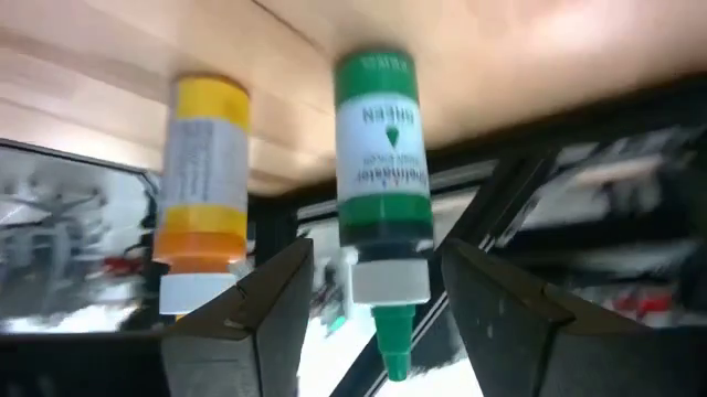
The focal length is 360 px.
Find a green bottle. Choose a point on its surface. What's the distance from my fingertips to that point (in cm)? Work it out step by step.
Where the fingertips would meet: at (386, 258), depth ≈ 10.9 cm
Green bottle: at (380, 189), depth ≈ 12.5 cm
Forward = object depth - fingertip depth = 12.5 - 10.9 = 1.6 cm
Right of the fingertips ≈ 0.0 cm
Down from the fingertips ≈ -2.1 cm
Straight-line distance = sqrt(forward^2 + right^2 + down^2) = sqrt(1.6^2 + 0.0^2 + (-2.1)^2) = 2.6 cm
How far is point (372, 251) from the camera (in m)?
0.124
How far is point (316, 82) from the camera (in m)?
0.160
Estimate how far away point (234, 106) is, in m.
0.154
